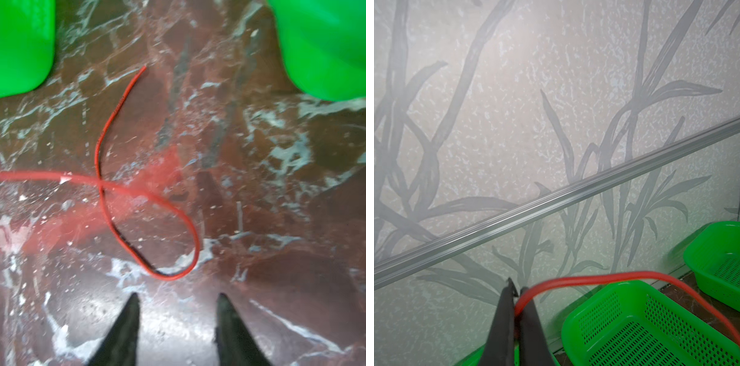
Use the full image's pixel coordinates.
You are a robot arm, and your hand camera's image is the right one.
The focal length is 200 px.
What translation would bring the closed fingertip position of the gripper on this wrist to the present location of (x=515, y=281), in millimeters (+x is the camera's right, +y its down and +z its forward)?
(-83, 168, 389)

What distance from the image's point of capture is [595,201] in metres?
0.54

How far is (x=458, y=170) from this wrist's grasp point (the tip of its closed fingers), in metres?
0.32

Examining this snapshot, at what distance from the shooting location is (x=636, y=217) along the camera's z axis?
62.1cm

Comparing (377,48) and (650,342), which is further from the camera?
(650,342)

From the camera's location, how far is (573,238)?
0.53 metres

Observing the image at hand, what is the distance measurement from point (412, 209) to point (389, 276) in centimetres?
11.4

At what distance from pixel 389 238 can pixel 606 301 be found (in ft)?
1.74

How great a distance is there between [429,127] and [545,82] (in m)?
0.23

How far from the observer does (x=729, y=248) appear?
0.76m

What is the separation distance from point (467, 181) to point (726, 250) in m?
0.81

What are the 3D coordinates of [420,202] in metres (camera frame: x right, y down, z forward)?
(-0.250, 0.033, 0.335)

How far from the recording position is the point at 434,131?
12.60 inches

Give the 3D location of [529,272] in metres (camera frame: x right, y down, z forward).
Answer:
(-0.069, 0.202, 0.495)

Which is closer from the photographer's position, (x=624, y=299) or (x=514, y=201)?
(x=514, y=201)

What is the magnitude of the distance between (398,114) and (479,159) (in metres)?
0.15

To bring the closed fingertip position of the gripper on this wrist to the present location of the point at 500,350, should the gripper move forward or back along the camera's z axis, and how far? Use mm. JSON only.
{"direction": "back", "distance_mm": 33}

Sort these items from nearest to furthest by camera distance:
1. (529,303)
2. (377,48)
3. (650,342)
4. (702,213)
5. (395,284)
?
(529,303)
(377,48)
(395,284)
(650,342)
(702,213)

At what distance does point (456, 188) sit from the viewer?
0.36m

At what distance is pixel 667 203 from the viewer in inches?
26.18

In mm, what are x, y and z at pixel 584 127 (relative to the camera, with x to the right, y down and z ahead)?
(55, -112, 467)

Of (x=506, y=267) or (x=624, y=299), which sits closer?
(x=506, y=267)

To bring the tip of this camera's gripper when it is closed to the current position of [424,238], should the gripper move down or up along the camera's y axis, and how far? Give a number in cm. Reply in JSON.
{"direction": "down", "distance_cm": 5.0}

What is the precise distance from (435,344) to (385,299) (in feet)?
0.52

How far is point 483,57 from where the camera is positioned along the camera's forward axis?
0.33 meters

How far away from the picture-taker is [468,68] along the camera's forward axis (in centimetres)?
32.3

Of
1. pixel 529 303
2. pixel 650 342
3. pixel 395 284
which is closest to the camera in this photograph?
pixel 529 303
